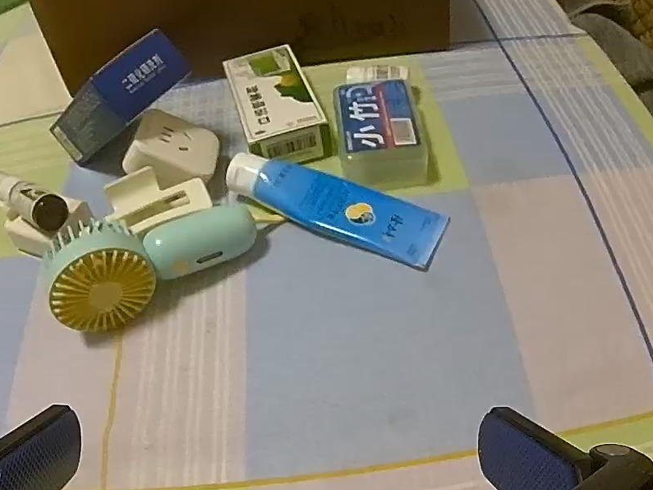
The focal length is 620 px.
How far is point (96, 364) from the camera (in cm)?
34.9
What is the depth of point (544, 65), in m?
0.453
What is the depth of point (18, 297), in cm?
39.1
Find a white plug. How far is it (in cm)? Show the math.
Pixel: (182, 150)
Edges: (134, 137), (213, 170)
Apparent size = √((213 − 134)² + (170 − 137)²) = 86 px
Actual size ≈ 5.6 cm
Distance = focal length × actual size ÷ apparent size = 620 × 5.6 ÷ 86 = 40.4 cm
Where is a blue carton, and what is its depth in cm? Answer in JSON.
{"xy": [141, 72], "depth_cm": 37.6}
